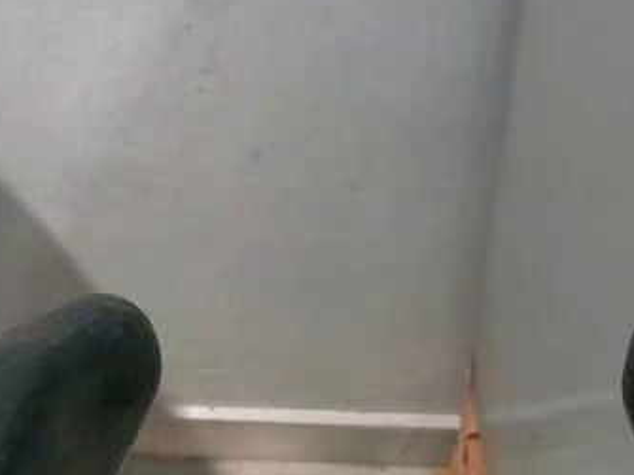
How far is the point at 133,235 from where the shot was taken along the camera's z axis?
31.69 inches

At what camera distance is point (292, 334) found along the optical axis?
2.835 feet

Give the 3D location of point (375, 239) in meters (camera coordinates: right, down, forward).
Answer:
(0.059, 0.004, 0.789)

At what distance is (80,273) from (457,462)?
0.468 m

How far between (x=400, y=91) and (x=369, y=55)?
1.66 inches

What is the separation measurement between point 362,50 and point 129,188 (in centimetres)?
26.9

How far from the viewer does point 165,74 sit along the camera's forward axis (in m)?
0.703

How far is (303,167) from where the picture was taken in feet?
2.449

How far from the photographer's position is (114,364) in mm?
89

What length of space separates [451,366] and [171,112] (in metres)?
0.417

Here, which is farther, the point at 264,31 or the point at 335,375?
the point at 335,375

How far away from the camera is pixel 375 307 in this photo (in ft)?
2.739

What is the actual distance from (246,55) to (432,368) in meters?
0.411

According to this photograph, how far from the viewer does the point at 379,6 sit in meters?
0.651

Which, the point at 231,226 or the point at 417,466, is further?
the point at 417,466

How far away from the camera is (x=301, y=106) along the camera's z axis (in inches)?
27.93

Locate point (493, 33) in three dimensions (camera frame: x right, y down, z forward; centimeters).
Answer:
(14.6, -16.9, 65.2)

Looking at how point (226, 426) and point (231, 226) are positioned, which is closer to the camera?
point (231, 226)

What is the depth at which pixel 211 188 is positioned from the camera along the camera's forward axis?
0.766 metres

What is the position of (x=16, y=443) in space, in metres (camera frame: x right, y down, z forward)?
(-0.026, 0.018, 0.065)

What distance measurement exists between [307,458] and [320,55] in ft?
1.732
